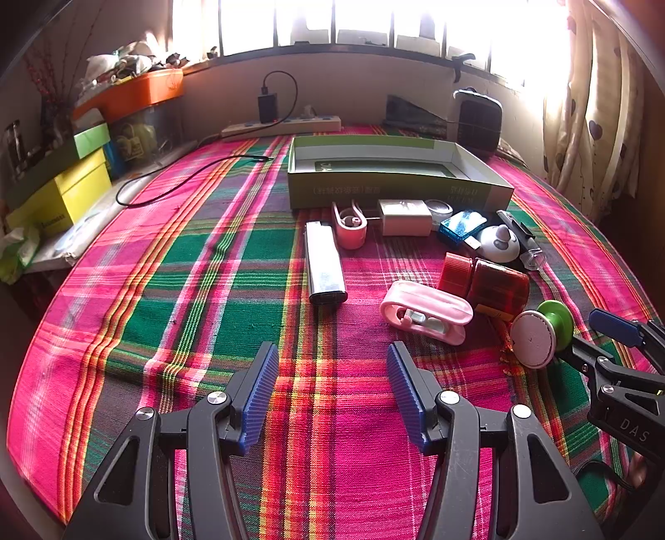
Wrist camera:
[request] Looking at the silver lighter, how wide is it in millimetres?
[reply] About 21 mm across.
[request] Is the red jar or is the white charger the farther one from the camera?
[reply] The white charger, it's more distant.
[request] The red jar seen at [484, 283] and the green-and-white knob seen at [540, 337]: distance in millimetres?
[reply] approx 46 mm
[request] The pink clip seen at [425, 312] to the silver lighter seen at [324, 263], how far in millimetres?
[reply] It's about 70 mm.
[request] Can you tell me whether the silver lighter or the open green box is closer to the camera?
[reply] The silver lighter is closest.
